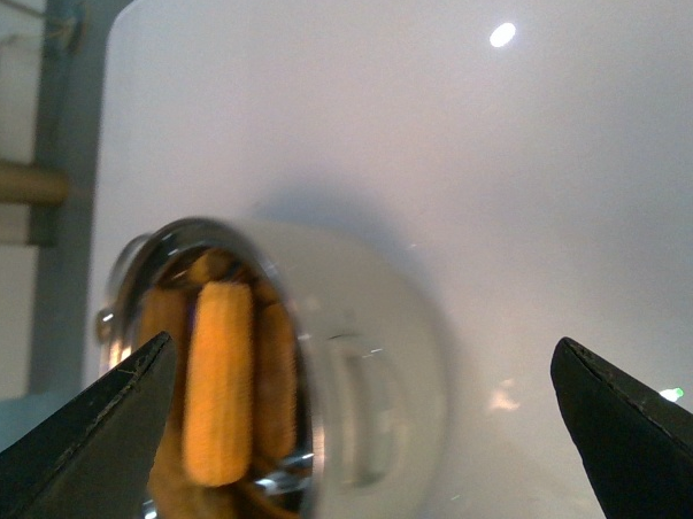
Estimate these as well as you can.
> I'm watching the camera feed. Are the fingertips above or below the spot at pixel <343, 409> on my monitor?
The fingertips appear above the spot at pixel <343, 409> in the photo.
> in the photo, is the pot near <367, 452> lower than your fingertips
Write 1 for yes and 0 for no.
1.
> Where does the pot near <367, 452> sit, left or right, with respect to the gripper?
Right, I think.
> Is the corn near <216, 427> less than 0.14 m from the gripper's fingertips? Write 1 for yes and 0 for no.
0
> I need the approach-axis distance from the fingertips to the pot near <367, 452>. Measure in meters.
Estimated 0.067 m.
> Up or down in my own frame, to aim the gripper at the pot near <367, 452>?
You'd move down.
